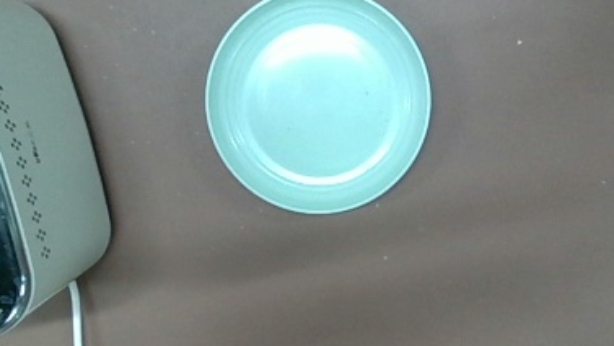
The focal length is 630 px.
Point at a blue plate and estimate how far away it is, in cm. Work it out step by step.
Location: (316, 79)
Edge pixels: (206, 100), (429, 100)
Span in pixels = 429 − 206 = 223 px
Real span ≈ 19.8 cm
Distance from the camera = focal length × real span ÷ span in pixels = 630 × 19.8 ÷ 223 = 55.9 cm
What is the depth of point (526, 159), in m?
0.589
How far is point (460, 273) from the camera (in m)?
0.607
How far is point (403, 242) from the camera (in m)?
0.601
